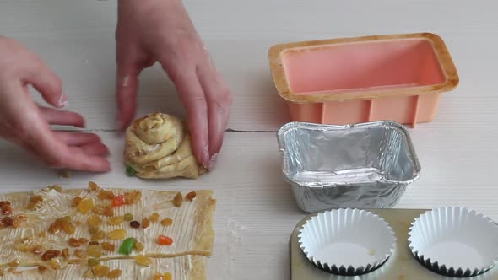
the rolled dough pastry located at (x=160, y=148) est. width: 6.7 centimeters.
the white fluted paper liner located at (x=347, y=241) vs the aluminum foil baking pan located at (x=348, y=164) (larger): The aluminum foil baking pan.
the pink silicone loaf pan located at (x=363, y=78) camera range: 79.8 centimeters.
